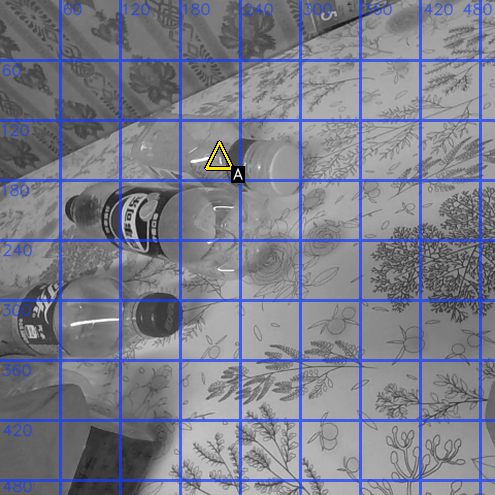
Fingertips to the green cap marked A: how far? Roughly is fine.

250 millimetres

